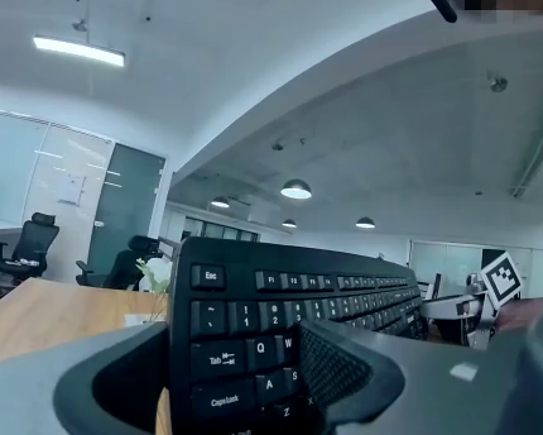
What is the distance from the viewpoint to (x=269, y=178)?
5974 mm

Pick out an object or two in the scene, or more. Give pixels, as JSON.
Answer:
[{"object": "pale ceiling", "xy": [249, 38]}]

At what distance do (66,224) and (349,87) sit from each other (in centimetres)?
469.7

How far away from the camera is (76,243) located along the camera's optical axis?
6.344 ft

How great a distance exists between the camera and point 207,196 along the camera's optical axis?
6562 mm

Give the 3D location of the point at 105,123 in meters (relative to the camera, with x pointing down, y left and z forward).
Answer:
(-1.640, 2.642, 2.250)

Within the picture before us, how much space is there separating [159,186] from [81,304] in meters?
2.79

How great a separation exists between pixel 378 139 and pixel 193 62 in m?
3.48

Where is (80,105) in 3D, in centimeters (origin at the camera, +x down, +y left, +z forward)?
(-195.3, 300.3, 192.5)

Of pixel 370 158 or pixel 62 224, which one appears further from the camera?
pixel 370 158

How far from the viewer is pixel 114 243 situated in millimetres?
2363

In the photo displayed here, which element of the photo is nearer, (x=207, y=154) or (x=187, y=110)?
(x=207, y=154)

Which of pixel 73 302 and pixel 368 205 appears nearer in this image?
pixel 73 302

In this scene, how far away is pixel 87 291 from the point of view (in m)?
0.60

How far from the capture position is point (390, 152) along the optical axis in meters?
3.76

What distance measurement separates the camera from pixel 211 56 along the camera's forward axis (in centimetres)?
211.7

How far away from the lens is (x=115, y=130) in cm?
237.3

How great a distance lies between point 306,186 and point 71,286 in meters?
3.22
